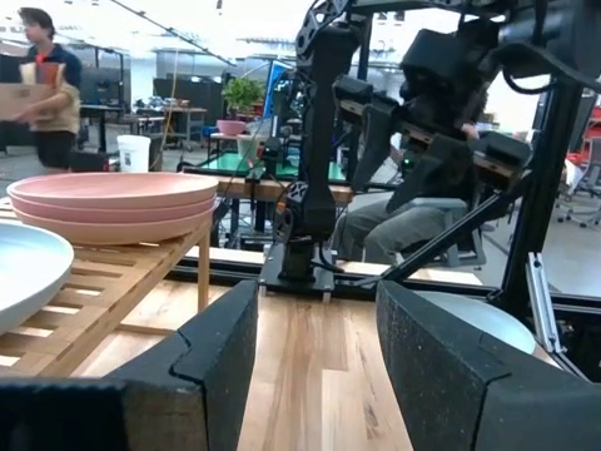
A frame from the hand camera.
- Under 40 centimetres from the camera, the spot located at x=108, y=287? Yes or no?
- Yes
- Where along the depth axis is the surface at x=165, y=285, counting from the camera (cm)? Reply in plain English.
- From the lens, the surface at x=165, y=285 is about 68.0 centimetres away.
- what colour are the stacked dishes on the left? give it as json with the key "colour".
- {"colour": "pink"}
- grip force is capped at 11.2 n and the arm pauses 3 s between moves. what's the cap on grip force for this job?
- 11.2 n
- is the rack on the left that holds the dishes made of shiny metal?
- no, the rack on the left is made of wooden slats.
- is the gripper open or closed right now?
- it's open, with a clear gap between the two fingers.
